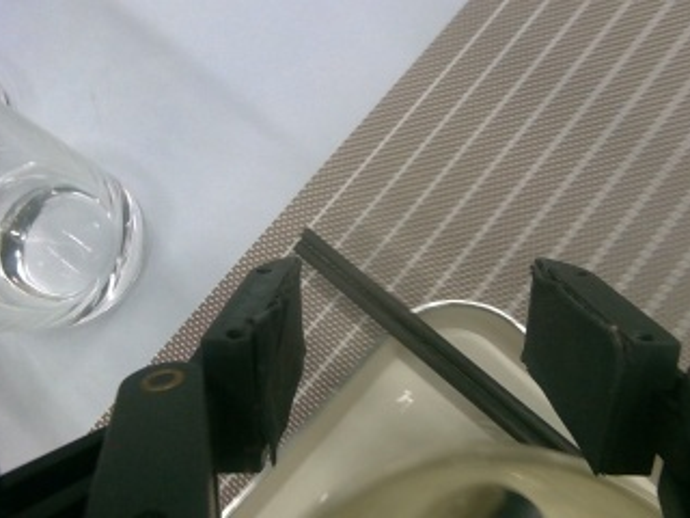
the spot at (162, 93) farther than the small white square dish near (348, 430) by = 2.9 centimeters
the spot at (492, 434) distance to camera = 16.1 centimeters
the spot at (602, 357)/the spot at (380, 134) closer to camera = The spot at (602, 357)
